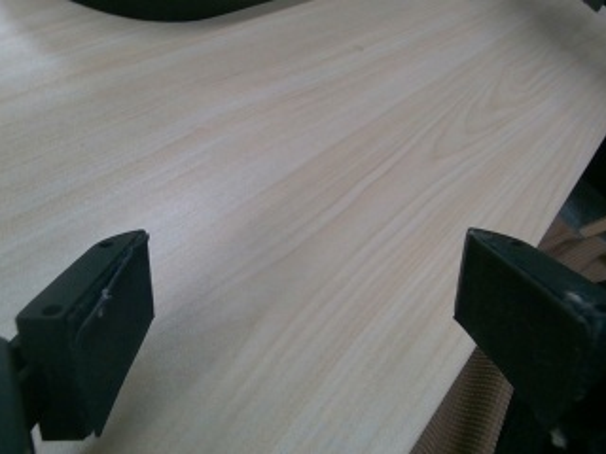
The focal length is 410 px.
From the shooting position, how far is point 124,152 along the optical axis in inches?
6.06

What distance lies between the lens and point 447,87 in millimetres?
271

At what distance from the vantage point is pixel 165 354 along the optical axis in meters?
0.127

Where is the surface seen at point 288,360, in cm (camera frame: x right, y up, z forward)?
(-0.5, -4.7, 14.4)

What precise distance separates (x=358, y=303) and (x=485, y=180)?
0.122 m

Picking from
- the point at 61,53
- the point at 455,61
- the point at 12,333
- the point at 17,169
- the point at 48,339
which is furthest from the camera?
the point at 455,61

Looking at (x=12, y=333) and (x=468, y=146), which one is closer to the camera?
(x=12, y=333)

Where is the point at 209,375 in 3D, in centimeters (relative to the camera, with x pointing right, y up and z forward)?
(-3.0, -4.8, 13.0)

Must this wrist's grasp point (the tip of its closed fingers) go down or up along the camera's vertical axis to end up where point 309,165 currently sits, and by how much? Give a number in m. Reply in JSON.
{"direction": "up", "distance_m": 0.036}

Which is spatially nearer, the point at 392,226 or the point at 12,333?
the point at 12,333

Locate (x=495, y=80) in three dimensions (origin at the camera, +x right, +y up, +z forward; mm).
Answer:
(134, 103, 300)

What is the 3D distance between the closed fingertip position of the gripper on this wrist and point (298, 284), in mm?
48

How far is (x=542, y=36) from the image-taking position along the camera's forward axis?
37.3 centimetres

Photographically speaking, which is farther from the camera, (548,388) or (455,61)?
(455,61)

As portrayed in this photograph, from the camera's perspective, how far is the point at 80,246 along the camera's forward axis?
13.1 cm

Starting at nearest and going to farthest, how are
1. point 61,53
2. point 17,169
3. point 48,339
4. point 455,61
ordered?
point 48,339 < point 17,169 < point 61,53 < point 455,61

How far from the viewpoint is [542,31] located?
37.9 cm

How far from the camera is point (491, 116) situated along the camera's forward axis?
0.903ft

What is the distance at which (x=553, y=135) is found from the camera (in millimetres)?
296

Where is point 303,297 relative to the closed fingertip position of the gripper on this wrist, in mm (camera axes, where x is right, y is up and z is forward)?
(1, -20, 44)

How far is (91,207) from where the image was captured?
13.9cm

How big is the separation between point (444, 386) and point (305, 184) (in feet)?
0.326

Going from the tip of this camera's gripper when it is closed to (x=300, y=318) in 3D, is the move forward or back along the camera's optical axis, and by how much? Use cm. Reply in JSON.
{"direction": "forward", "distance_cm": 3.9}

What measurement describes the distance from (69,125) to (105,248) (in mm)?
92

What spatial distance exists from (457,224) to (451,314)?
51 mm

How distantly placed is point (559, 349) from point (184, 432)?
0.100m

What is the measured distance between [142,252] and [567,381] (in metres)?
0.084
